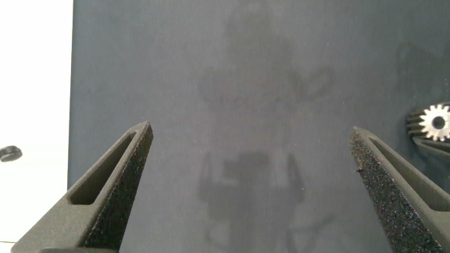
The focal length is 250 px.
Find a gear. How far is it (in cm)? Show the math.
Position in the image: (437, 115)
Edges: (429, 107), (446, 137)
Span in the image = sqrt((446 - 429)^2 + (137 - 107)^2) = 34 px
Actual span: about 4.0 cm
Depth = focal length * actual span / span in the image = 250 * 4.0 / 34 = 29.4 cm
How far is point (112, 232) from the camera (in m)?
0.082
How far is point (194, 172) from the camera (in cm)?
34.4
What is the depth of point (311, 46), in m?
0.337
